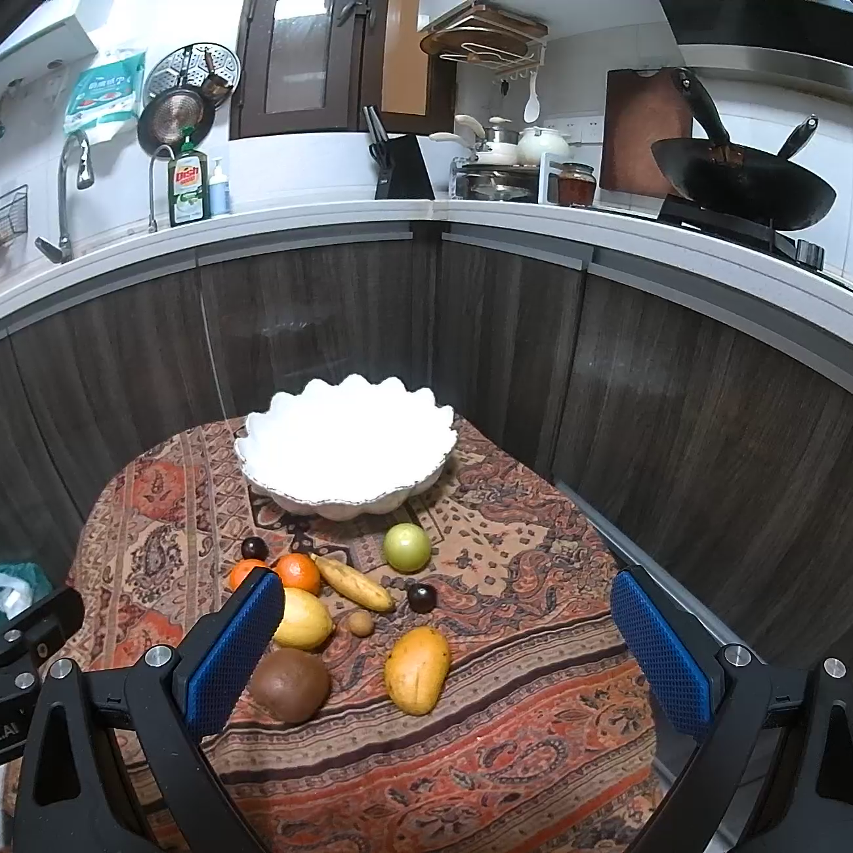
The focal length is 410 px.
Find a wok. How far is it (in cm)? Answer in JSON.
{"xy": [730, 179], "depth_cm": 35.0}
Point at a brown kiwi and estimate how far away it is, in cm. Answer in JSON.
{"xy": [289, 682], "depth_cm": 24.6}
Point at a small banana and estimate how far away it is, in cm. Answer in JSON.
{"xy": [344, 579], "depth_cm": 35.4}
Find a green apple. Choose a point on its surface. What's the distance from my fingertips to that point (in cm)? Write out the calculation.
Where the fingertips would meet: pixel (451, 561), depth ≈ 12.9 cm
Green apple: pixel (406, 546), depth ≈ 38.3 cm
Ahead = object depth - fingertip depth = 38.3 - 12.9 = 25.4 cm
Right of the fingertips ≈ -4.1 cm
Down from the fingertips ≈ 5.7 cm
Distance = sqrt(ahead^2 + right^2 + down^2) = sqrt(25.4^2 + (-4.1)^2 + 5.7^2) = 26.4 cm
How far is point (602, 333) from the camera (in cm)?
45.1
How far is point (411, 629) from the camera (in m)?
0.314
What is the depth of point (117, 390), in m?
0.535
